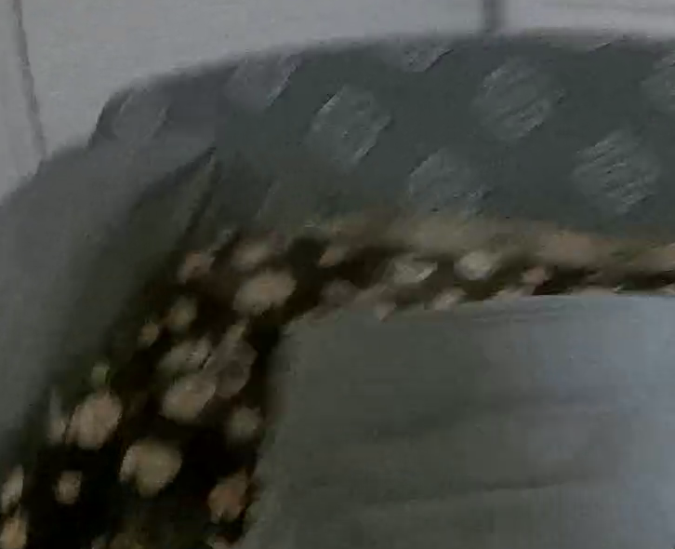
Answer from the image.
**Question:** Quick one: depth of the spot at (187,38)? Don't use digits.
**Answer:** ninety-five centimetres

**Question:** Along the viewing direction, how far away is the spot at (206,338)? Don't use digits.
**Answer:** forty-six centimetres

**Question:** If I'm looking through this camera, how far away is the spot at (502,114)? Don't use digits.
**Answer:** fifty-seven centimetres

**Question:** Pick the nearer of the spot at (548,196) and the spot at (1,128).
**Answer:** the spot at (548,196)

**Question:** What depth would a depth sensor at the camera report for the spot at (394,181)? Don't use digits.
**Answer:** sixty-two centimetres

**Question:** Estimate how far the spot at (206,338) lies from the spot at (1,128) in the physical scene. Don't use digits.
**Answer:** one hundred four centimetres

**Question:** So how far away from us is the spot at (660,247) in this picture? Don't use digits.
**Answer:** fifty centimetres

